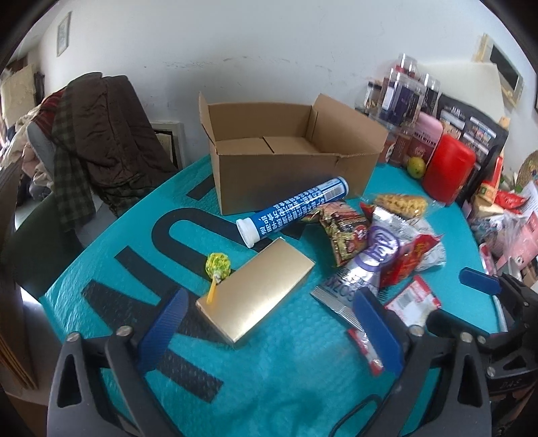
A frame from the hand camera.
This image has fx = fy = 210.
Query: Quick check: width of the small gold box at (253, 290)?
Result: Roughly 45 millimetres.
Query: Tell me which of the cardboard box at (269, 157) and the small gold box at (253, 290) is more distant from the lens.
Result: The cardboard box.
